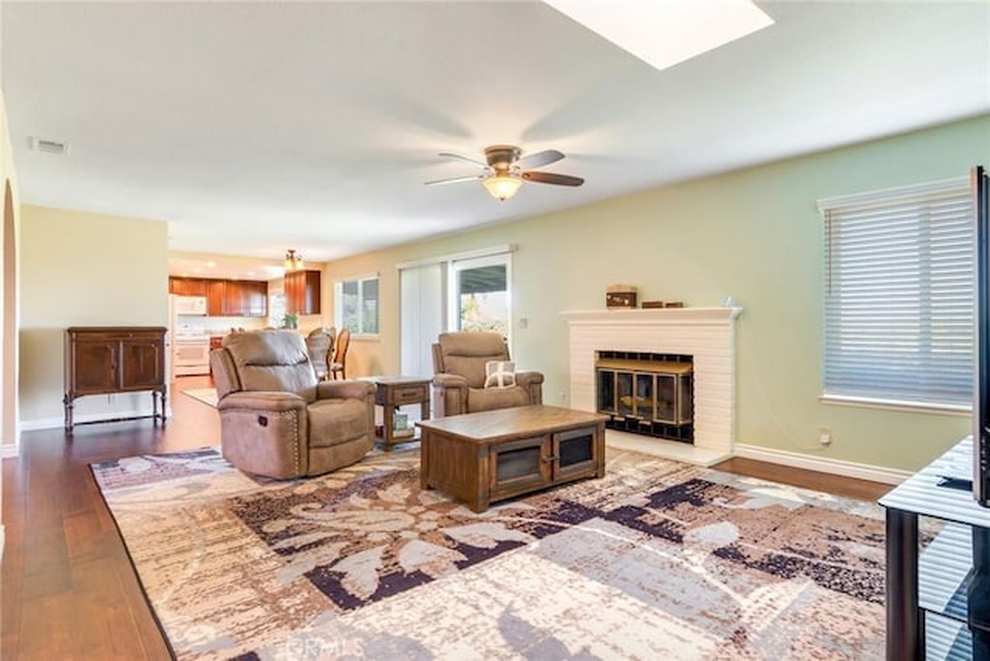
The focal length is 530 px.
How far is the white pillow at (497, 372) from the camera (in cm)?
510.2
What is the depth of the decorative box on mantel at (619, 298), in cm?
514.8
